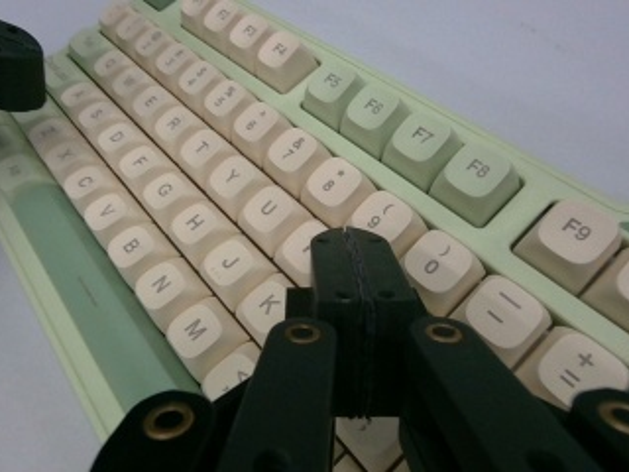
- depth from camera for the surface at (392,105)
I need it in meters. No need to be exact. Tell me briefly.
- 0.13 m, roughly.
- Along the viewing direction, how far away is the surface at (287,154) (meters)? No need to be exact. Answer in a sentence.
- That's 0.14 m.
- Figure out whether the surface at (287,166) or the surface at (600,288) is nearer the camera. Tell me briefly.
- the surface at (600,288)
- Camera-to-surface at (73,356) range (meters)? No need to be exact. Answer in a sentence.
- It's about 0.12 m away.
- What is the distance between the camera and the surface at (2,311) (meters)? No need to be exact. Tell me briefly.
- Roughly 0.16 m from the viewpoint.
- What's the camera's distance to the surface at (95,307) (meters)? No need to be exact. Tell me briefly.
- 0.13 m or so.
- Distance of the surface at (287,154) relative to the surface at (95,307) (meters)? No need to be exact. Tell me briefly.
- Somewhere around 0.07 m.
